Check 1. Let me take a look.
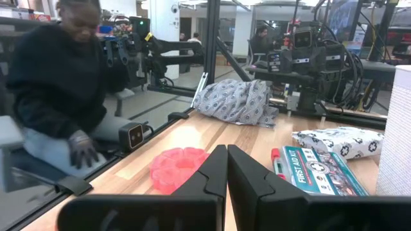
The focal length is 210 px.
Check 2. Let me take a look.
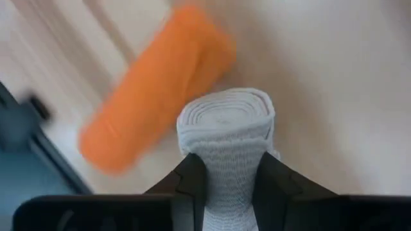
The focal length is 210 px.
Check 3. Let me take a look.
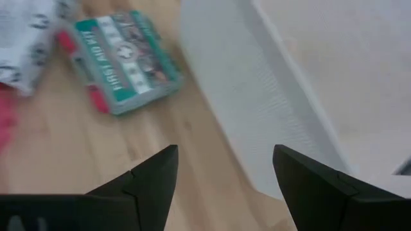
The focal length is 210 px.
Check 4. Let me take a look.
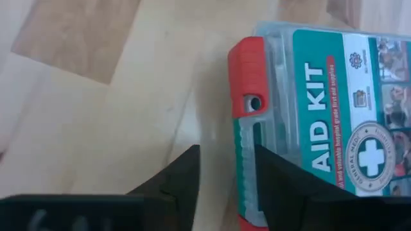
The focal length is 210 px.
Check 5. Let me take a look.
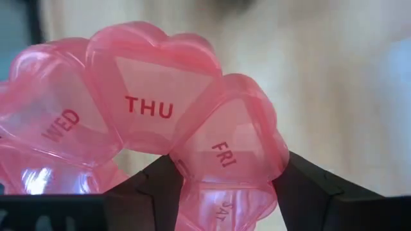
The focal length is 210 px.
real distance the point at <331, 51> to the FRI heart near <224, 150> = 288 millimetres.
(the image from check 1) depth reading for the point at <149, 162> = 411 millimetres.
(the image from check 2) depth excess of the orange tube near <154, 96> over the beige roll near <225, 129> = 21 millimetres.
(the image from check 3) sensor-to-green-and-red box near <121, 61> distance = 294 millimetres.
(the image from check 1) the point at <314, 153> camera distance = 391 millimetres.
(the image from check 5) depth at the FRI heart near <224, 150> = 85 millimetres.
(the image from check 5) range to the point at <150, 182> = 65 millimetres.
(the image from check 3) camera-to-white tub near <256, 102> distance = 248 millimetres.
